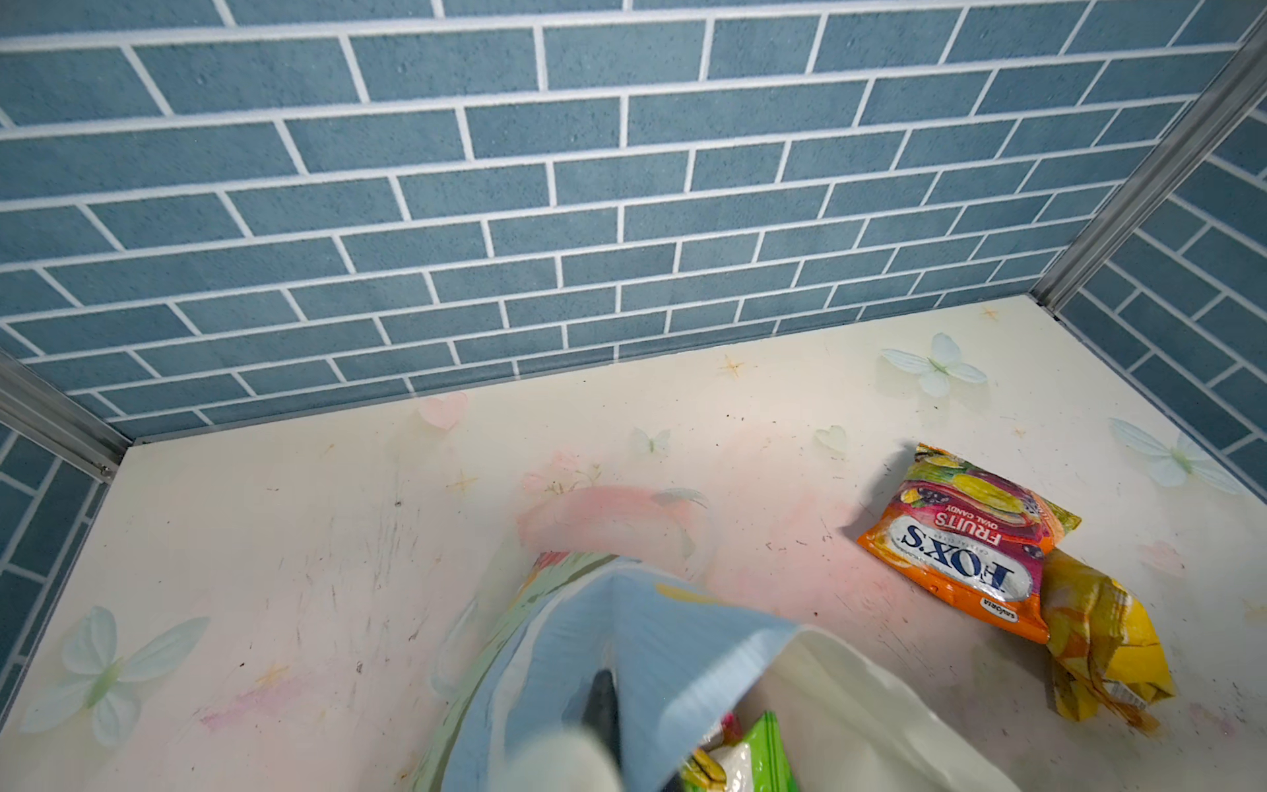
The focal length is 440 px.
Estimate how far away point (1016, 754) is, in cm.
32.5
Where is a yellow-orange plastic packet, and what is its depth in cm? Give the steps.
Position in the image: (965, 532)
Edge pixels: (946, 603), (1006, 480)
Size in pixels = sqrt((1006 - 946)^2 + (603 - 480)^2) = 137 px
Real size ≈ 12.1 cm
Distance = focal length * real size / size in pixels = 440 * 12.1 / 137 = 38.9 cm
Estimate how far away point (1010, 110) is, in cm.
43.0
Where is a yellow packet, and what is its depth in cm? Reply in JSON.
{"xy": [1110, 669], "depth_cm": 30.6}
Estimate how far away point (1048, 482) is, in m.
0.456
